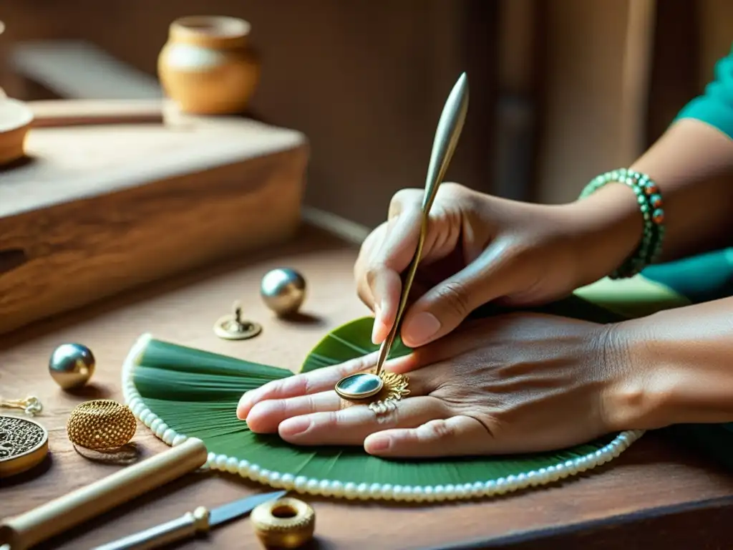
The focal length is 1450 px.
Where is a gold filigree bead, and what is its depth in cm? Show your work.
Position in the image: (101, 425)
Edges: (66, 427), (136, 423)
Span in pixels = sqrt((136 - 66)^2 + (427 - 423)^2) = 70 px
Real span ≈ 3.3 cm
Depth = focal length * real span / span in pixels = 1450 * 3.3 / 70 = 68.4 cm
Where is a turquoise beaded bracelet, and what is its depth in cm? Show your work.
Position in the image: (648, 213)
Edges: (626, 168), (648, 265)
Span in pixels = sqrt((648 - 626)^2 + (265 - 168)^2) = 99 px
Real span ≈ 5.7 cm
Depth = focal length * real span / span in pixels = 1450 * 5.7 / 99 = 83.5 cm
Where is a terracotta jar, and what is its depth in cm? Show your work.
Position in the image: (209, 65)
Edges: (182, 18), (235, 112)
Span in pixels = sqrt((235 - 182)^2 + (112 - 18)^2) = 108 px
Real span ≈ 7.4 cm
Depth = focal length * real span / span in pixels = 1450 * 7.4 / 108 = 99.4 cm
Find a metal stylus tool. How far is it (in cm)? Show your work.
Position in the image: (431, 185)
Edges: (361, 398), (464, 72)
Span in pixels = sqrt((464 - 361)^2 + (398 - 72)^2) = 342 px
Real span ≈ 17.0 cm
Depth = focal length * real span / span in pixels = 1450 * 17.0 / 342 = 72.1 cm
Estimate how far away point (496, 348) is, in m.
0.72
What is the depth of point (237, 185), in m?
0.91
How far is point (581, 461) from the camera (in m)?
0.67
